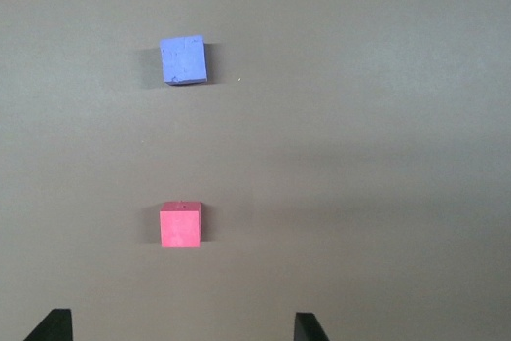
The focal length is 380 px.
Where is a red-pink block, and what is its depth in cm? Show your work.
Pixel: (179, 216)
Edge pixels: (180, 202), (180, 246)
Span in pixels = 246 - 202 = 44 px
Actual span ~ 7.1 cm
Distance from the camera = focal length * actual span / span in pixels = 380 * 7.1 / 44 = 61.3 cm
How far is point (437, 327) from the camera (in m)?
0.667
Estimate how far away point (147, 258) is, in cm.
65.2
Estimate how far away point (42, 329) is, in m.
0.130
